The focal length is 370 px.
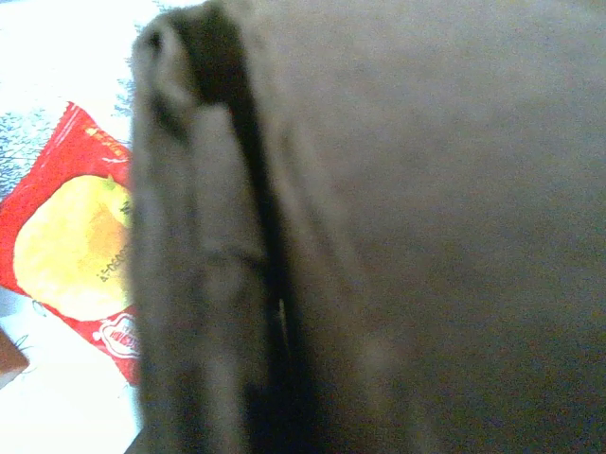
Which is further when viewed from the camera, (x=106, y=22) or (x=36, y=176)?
(x=106, y=22)

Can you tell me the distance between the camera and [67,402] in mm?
160

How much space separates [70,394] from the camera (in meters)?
0.16

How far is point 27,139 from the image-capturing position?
174 mm

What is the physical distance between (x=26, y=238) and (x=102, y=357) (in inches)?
2.37

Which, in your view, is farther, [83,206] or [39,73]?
[39,73]

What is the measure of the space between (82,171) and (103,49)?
7.0cm

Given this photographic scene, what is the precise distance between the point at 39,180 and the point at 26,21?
8.6 centimetres

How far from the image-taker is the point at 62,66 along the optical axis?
18.1cm

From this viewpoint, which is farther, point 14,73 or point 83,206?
point 14,73

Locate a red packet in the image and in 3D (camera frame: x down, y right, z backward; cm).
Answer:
(66,255), at (1.2, -9.9, -15.0)

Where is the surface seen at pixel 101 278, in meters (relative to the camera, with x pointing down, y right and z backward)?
(0.021, -0.085, -0.152)

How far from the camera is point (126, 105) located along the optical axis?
18.2cm

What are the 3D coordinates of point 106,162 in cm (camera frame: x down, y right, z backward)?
(-2.9, -8.9, -16.4)

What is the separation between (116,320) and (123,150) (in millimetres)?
76

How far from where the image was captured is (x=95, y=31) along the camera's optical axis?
0.609ft

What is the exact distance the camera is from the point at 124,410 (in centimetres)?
16.2

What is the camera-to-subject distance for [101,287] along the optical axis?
0.496 ft
